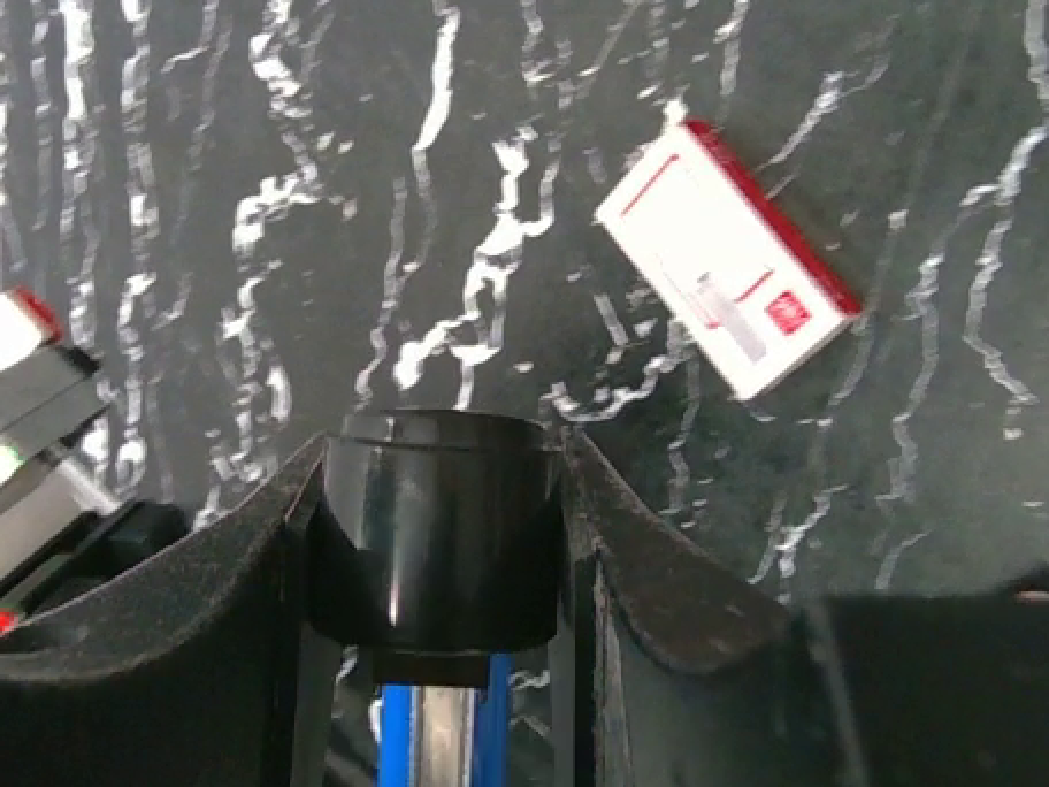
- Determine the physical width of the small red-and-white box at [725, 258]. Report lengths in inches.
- ~1.6 in.
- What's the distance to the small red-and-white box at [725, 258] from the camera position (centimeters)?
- ~26.5 cm.
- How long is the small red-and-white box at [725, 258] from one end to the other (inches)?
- ~2.8 in.
